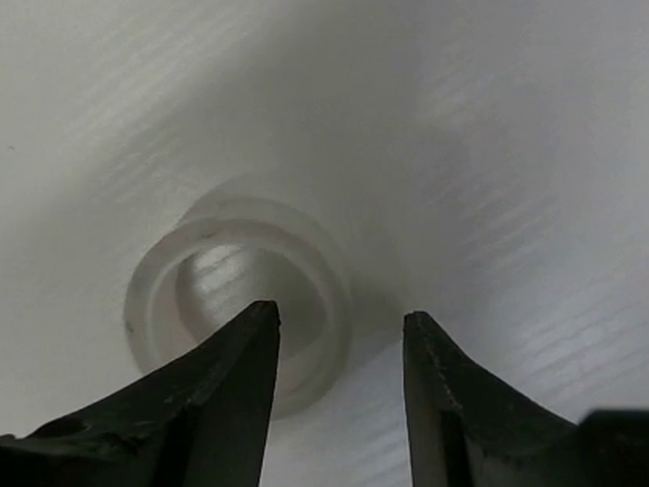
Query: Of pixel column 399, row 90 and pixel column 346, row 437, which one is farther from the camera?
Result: Pixel column 346, row 437
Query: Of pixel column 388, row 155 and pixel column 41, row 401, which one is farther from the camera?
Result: Pixel column 41, row 401
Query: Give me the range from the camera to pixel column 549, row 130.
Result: 0.142 m
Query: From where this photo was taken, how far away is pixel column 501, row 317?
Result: 0.155 m
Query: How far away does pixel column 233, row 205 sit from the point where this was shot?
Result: 0.151 m
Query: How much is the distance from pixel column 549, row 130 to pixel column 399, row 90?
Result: 0.037 m
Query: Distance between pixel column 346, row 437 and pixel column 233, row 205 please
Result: 0.070 m
